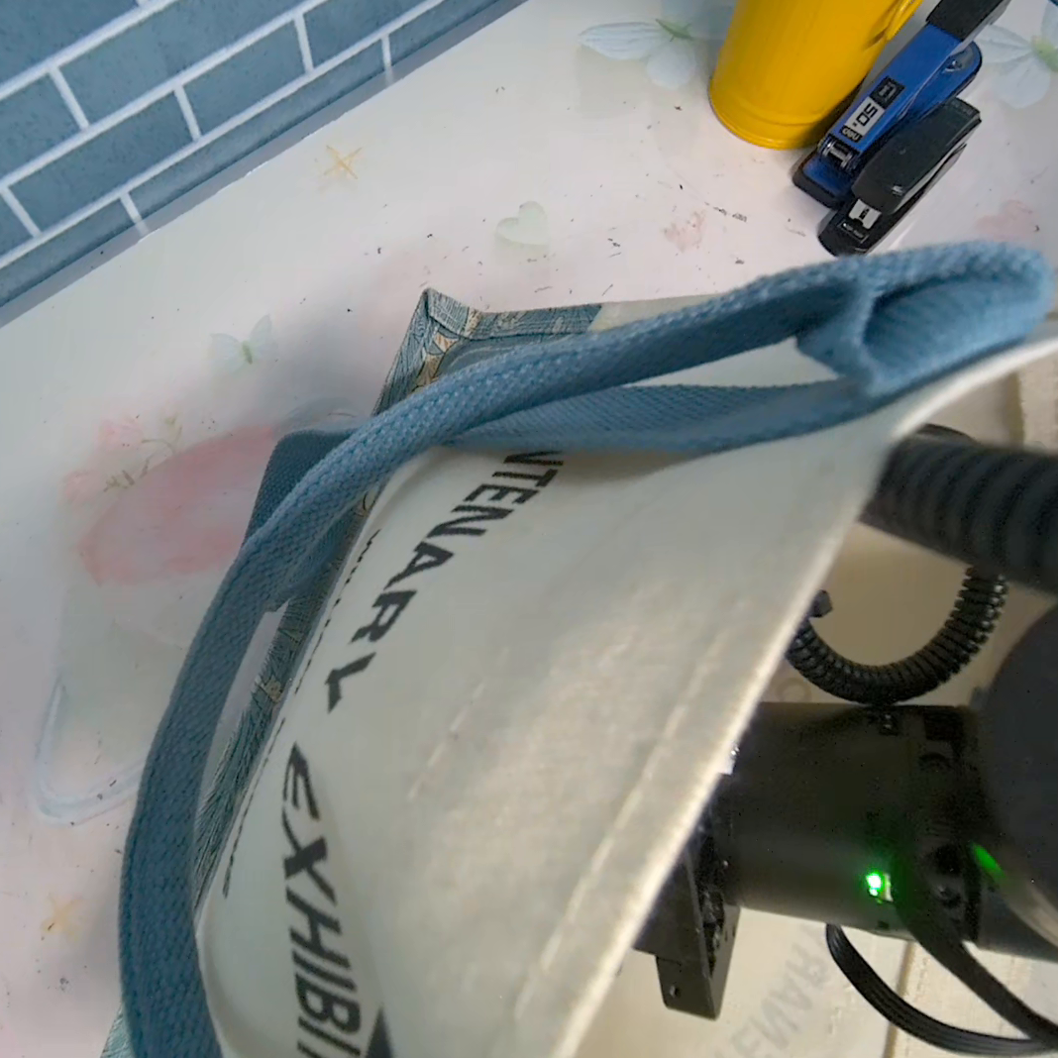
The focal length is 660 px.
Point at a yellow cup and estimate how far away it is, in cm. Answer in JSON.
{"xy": [827, 4], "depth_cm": 34.8}
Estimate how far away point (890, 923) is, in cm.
15.3
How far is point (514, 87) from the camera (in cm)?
47.7
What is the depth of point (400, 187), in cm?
45.8
